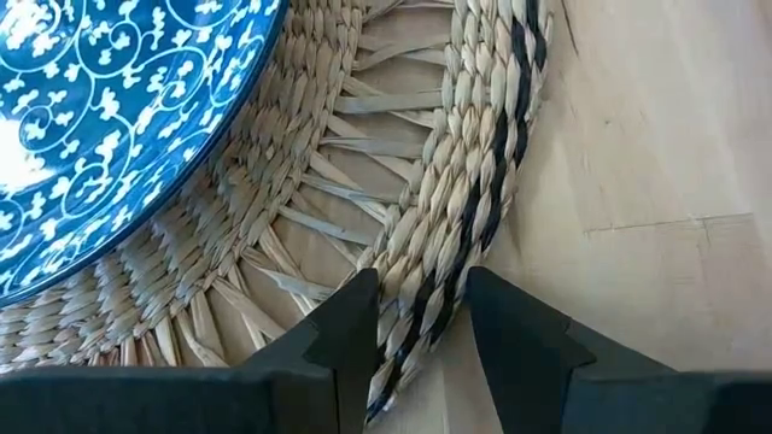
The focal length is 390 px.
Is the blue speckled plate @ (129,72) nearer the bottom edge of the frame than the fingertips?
no

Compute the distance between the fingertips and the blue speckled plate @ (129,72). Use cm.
approx. 12.6 centimeters

